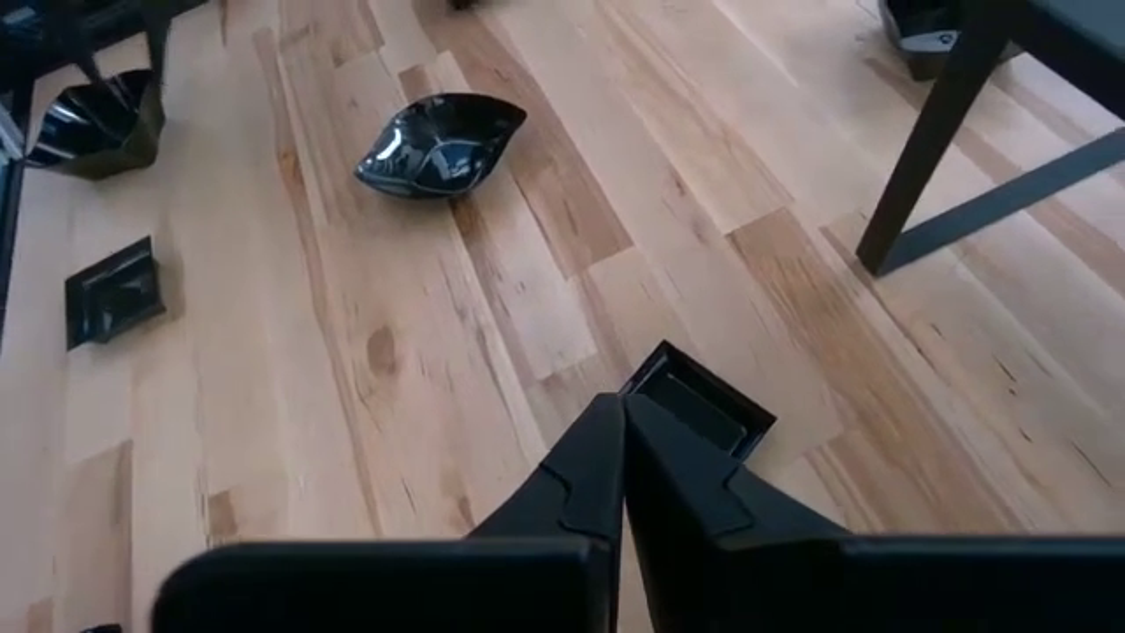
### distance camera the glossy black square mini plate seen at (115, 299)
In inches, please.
about 14.2 inches

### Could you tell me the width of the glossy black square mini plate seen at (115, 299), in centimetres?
about 6.3 centimetres

